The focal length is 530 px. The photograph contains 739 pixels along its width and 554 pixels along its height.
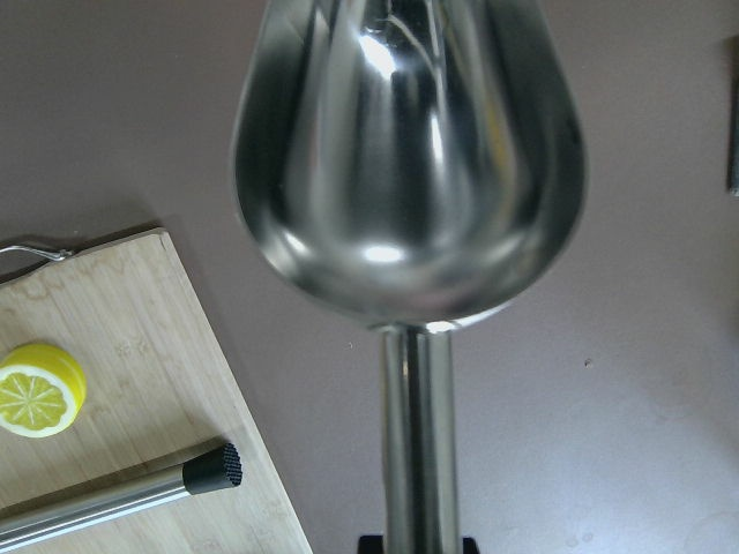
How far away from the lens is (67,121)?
0.34 meters

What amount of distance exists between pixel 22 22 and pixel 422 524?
364 millimetres

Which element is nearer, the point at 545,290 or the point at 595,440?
the point at 545,290

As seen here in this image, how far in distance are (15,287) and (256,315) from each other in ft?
0.52

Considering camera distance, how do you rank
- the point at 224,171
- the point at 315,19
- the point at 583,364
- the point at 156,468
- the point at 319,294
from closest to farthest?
the point at 319,294 < the point at 315,19 < the point at 224,171 < the point at 156,468 < the point at 583,364

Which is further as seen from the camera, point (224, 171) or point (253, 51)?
point (224, 171)

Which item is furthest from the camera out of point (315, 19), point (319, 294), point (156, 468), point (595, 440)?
point (595, 440)

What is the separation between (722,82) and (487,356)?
0.837 ft

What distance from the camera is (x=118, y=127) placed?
339mm

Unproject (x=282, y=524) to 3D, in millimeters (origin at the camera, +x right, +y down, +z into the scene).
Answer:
(-73, 206, 440)

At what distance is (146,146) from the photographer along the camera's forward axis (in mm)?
345

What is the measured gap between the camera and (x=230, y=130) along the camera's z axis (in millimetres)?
347

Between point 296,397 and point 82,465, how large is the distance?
166mm

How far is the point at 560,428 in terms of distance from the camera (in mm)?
456

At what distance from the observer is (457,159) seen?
137mm

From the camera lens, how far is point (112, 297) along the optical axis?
0.36m

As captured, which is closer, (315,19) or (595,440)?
(315,19)

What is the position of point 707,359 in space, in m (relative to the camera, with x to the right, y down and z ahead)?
(0.282, 0.071, 0.447)

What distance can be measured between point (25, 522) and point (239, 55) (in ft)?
1.21

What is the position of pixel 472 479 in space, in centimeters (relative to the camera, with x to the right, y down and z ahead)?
(8.9, 17.8, 46.5)

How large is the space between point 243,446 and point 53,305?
0.17m

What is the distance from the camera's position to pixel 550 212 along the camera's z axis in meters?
0.19

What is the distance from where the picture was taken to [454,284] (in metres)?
0.14
